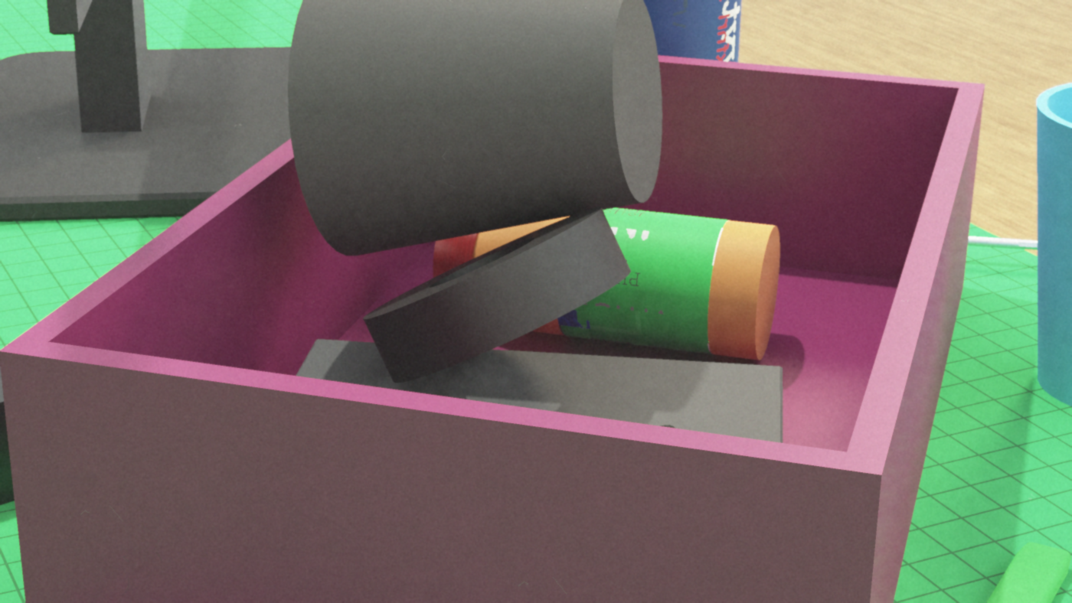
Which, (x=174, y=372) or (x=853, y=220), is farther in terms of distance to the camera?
(x=853, y=220)

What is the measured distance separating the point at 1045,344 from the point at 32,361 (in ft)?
1.036

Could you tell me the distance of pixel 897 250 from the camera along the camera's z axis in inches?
26.30

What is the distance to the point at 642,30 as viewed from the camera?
1.760ft

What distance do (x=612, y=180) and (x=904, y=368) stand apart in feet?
0.386

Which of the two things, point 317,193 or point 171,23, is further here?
point 171,23

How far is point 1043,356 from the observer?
59.1 centimetres

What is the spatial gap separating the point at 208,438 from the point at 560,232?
11.5 cm

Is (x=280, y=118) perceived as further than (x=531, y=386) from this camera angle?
Yes

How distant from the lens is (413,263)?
68.1 centimetres

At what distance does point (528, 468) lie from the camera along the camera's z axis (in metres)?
0.402

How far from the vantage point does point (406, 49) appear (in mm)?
513

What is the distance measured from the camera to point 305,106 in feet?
1.689

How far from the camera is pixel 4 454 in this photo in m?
0.514

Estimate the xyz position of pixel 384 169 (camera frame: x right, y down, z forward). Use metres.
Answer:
(-0.041, -0.036, 0.517)

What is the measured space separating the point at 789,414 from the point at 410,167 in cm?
14.2

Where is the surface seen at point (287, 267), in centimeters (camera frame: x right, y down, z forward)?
(-7.5, -1.0, 56.8)
